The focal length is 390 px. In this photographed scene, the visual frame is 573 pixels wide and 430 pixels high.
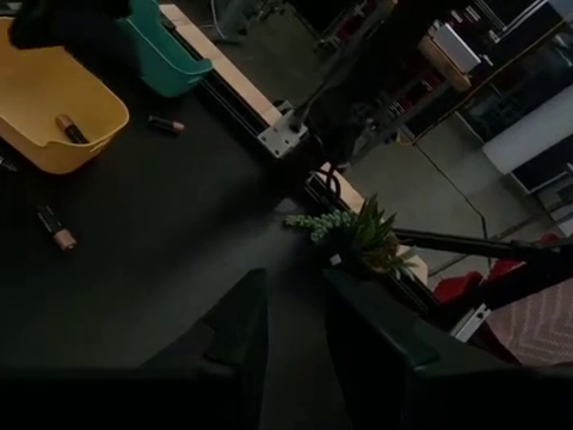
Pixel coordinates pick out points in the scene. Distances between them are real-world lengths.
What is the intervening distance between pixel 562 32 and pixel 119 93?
195.29 inches

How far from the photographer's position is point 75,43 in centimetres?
24.9

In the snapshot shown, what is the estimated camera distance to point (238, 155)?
23.65 inches

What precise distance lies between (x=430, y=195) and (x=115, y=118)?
11.722ft

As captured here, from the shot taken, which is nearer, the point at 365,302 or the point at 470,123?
the point at 365,302

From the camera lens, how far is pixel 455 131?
206.66 inches

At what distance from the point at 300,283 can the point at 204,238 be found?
15.1 cm

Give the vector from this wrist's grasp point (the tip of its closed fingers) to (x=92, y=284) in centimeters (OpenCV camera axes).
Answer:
(-17.7, 4.3, 22.5)

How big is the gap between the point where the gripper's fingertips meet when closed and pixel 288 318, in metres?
0.381

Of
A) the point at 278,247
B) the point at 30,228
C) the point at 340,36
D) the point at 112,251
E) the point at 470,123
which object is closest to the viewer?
the point at 30,228

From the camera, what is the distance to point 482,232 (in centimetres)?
400.8

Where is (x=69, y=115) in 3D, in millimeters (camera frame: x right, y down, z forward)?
(-244, -112, 416)

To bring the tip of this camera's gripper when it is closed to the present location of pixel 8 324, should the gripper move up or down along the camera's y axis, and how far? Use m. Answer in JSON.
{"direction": "down", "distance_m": 0.063}

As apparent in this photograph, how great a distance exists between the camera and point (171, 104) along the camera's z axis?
1.841 ft

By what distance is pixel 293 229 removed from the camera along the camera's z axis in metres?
0.586

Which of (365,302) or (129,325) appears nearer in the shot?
(365,302)

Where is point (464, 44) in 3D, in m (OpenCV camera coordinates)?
(0.968, -0.927, 2.181)

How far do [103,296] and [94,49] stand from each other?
206 millimetres

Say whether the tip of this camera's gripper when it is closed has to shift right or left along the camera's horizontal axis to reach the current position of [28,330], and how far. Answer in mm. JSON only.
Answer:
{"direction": "left", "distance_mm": 201}

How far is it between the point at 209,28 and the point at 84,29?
279.1cm

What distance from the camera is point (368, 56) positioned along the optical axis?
51.2cm

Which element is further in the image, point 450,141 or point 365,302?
point 450,141

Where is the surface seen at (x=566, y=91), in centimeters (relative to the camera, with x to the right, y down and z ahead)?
(293.3, -129.8, 427.5)

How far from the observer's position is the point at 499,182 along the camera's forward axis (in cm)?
510.1

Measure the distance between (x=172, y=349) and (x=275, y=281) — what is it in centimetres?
44.0

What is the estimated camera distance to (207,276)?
16.84 inches

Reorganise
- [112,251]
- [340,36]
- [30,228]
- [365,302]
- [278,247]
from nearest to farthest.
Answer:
[365,302]
[30,228]
[112,251]
[278,247]
[340,36]
